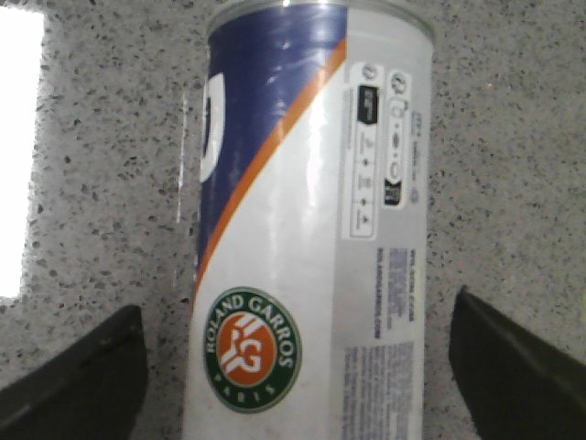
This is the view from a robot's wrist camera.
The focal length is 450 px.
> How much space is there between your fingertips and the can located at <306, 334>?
16 millimetres
